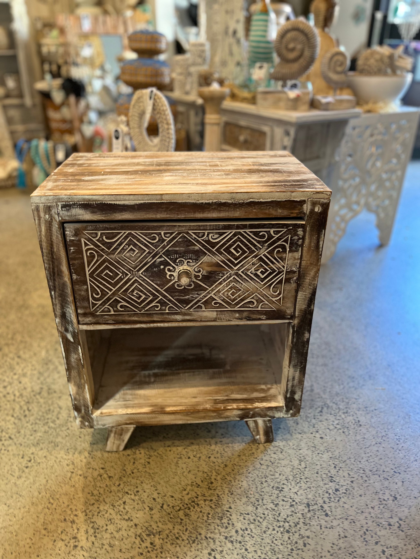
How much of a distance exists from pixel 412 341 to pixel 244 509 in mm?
947

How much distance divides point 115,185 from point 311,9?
1703 mm

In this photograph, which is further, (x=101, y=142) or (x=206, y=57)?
(x=101, y=142)

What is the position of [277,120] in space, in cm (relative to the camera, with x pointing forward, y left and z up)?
(169, -27, 63)

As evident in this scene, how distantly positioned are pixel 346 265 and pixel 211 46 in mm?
1310

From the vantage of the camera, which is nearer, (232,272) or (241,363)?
(232,272)

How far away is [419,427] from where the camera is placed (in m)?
1.23

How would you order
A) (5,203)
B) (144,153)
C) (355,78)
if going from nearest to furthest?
1. (144,153)
2. (355,78)
3. (5,203)

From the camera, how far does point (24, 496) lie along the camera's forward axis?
103 centimetres

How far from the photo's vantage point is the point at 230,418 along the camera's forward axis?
1078 mm

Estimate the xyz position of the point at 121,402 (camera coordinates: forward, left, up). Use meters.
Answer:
(1.08, 0.22, -0.31)

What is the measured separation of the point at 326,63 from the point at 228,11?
0.58m

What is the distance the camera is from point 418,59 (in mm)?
3992

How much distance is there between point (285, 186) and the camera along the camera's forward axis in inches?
33.8

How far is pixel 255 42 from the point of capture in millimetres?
1832

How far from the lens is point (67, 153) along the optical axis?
3021 millimetres

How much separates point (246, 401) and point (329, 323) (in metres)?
0.73

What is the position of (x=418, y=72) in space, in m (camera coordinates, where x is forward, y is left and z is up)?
(4.02, -1.95, 1.94)

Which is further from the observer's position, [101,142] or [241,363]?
[101,142]

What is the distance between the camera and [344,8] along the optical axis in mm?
3227

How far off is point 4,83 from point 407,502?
4.02 metres

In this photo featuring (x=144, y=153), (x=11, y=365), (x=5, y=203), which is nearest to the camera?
(x=144, y=153)

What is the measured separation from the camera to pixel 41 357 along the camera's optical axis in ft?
4.91
